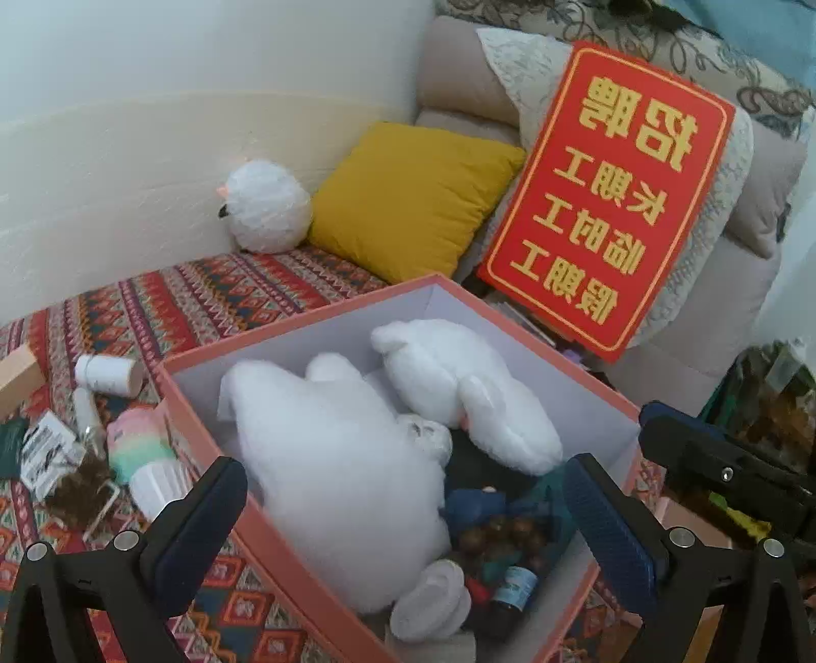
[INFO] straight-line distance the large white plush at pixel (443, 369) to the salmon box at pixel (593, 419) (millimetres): 175
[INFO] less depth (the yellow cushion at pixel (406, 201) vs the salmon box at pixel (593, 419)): salmon box
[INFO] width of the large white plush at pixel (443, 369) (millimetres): 83
